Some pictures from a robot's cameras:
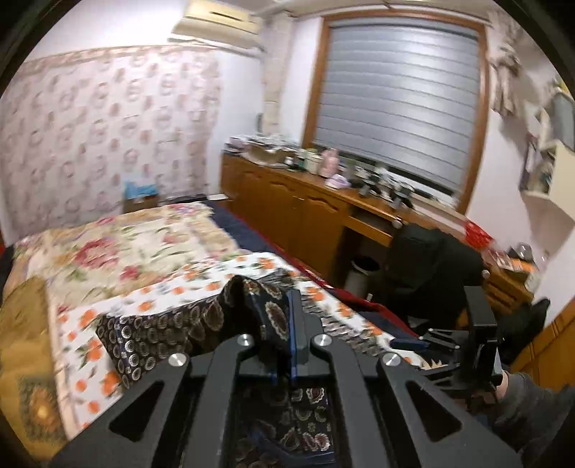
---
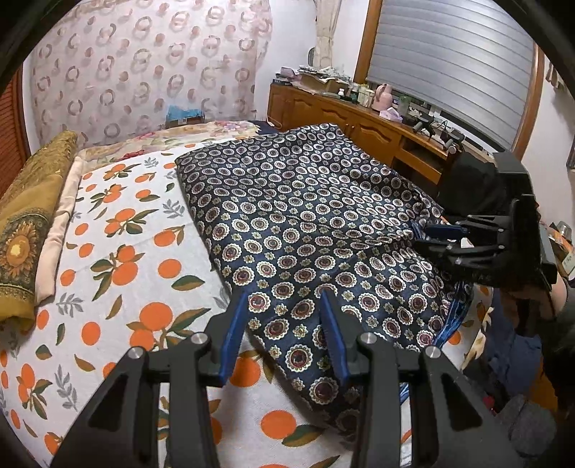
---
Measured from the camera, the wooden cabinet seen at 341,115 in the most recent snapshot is 1.38 meters away.
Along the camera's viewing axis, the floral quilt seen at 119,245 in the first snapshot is 0.88 meters out.
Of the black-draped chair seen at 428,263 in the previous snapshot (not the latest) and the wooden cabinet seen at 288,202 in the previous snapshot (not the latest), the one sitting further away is the wooden cabinet.
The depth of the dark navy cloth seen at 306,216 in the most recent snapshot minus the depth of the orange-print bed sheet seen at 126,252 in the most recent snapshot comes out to 0.06 meters.
